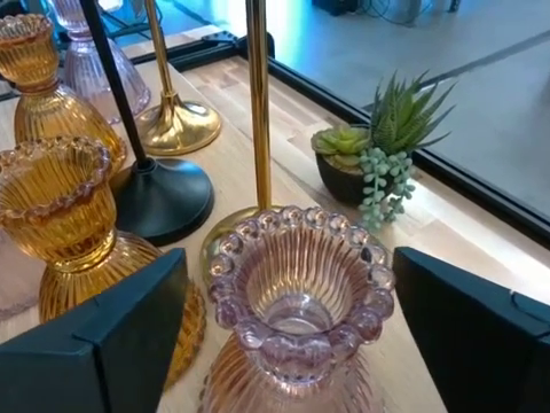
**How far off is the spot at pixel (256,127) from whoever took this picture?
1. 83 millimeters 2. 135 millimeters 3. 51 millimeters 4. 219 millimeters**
2

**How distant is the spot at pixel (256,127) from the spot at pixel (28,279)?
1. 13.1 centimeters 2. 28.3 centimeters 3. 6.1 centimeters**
1

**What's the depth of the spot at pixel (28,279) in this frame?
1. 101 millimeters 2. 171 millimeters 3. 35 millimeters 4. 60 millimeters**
2

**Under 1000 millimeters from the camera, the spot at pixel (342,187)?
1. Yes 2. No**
1

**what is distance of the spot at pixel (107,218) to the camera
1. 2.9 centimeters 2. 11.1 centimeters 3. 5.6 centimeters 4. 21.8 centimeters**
2

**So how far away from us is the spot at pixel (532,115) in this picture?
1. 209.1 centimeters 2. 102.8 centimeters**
1

